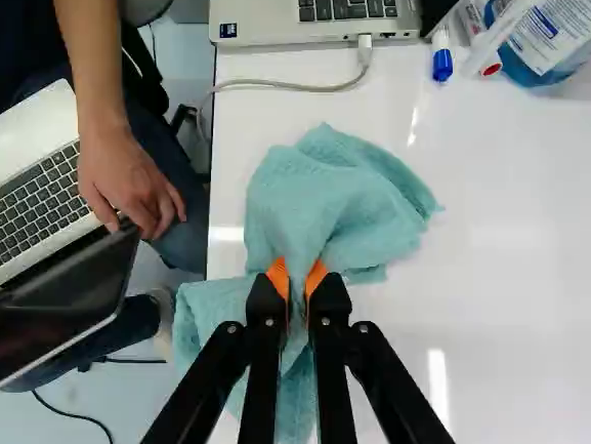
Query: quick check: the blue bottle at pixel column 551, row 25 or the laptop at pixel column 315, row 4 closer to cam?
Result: blue bottle
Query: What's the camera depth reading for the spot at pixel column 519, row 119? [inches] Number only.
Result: 9.5
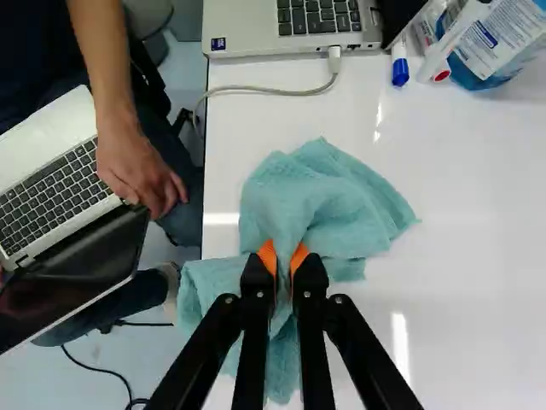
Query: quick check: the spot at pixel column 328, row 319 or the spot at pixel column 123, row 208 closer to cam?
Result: spot at pixel column 328, row 319
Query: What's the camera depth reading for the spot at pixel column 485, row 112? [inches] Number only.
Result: 9.4
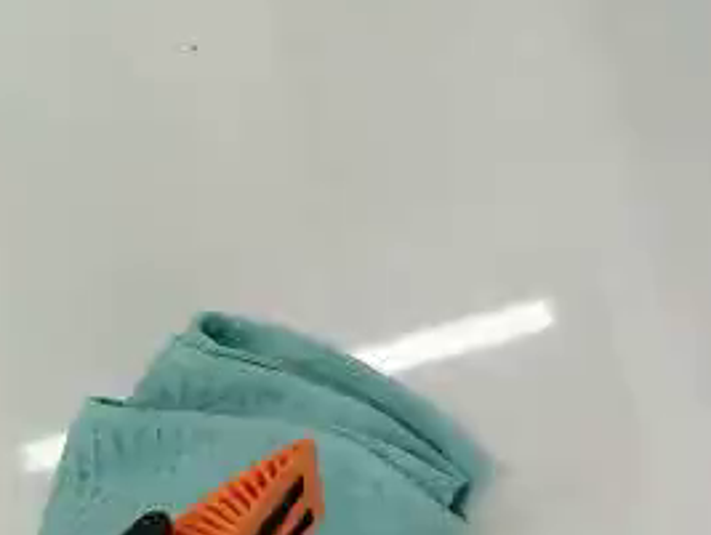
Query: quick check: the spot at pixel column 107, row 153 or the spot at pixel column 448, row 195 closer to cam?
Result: spot at pixel column 448, row 195
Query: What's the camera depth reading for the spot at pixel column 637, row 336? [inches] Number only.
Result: 9.5
